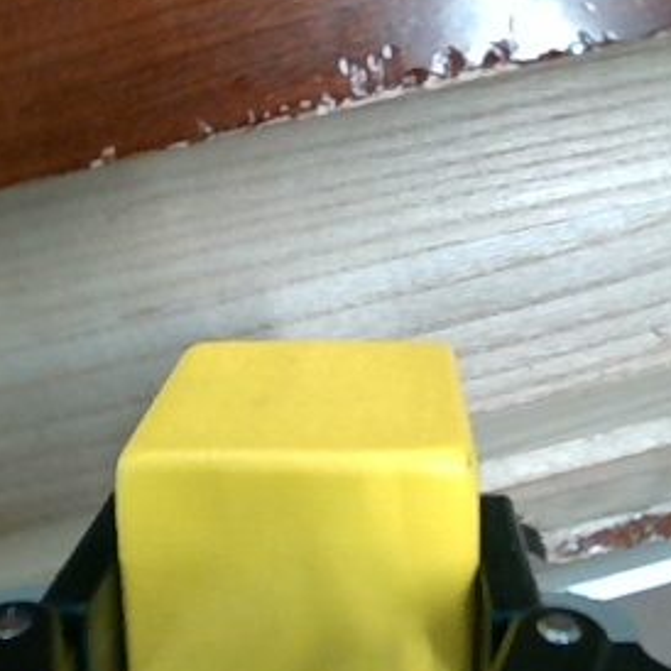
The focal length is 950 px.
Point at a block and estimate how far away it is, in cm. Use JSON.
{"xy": [299, 579], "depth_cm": 12.9}
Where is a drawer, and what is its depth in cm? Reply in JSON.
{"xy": [397, 285], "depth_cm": 29.2}
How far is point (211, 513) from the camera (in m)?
0.127
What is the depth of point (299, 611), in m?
0.129
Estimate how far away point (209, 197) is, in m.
0.286
